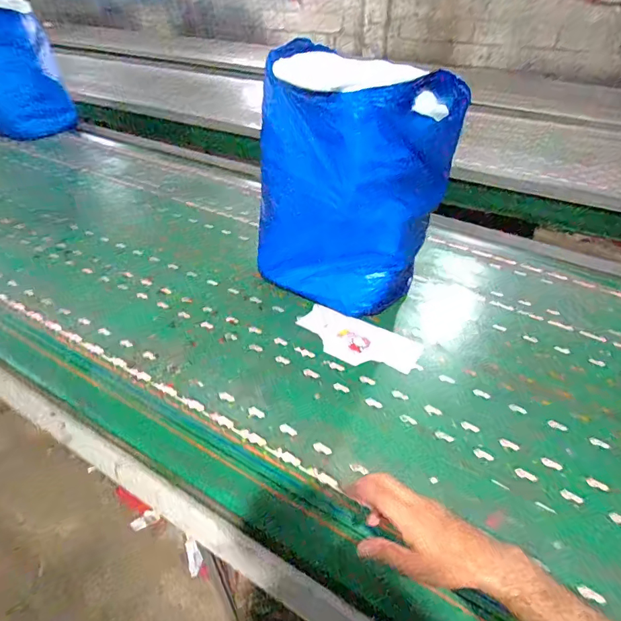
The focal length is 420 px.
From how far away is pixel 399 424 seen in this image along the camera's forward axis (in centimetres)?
85.5

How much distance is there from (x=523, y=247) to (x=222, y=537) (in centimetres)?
134.4

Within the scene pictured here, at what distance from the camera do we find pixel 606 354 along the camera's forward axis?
104.5cm

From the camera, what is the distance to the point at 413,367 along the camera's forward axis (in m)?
0.98

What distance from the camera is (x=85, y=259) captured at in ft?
4.34

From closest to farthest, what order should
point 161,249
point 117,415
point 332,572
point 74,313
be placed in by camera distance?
point 332,572 → point 117,415 → point 74,313 → point 161,249

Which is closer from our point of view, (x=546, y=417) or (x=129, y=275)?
(x=546, y=417)

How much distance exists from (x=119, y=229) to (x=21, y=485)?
3.535ft

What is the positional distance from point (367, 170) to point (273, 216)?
30.5 cm

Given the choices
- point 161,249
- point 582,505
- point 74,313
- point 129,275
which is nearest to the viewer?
point 582,505

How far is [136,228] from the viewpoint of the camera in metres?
1.51

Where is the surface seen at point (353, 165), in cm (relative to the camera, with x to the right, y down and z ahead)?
(9.7, -32.4, 94.0)

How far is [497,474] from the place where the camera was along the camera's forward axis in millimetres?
781

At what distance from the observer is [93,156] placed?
6.992 feet

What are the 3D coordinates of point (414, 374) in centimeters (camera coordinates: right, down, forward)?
(23.7, 14.7, 95.9)

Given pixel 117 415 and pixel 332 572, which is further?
pixel 117 415

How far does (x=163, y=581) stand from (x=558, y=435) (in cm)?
137.1

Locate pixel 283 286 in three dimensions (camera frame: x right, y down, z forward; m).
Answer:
(-0.074, -0.066, 1.169)

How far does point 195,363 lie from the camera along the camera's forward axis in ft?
3.16

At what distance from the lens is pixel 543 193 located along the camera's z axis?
1997 millimetres

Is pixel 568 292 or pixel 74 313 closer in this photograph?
pixel 74 313

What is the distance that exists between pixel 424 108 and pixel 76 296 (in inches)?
40.69

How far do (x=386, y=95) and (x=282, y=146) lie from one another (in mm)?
293
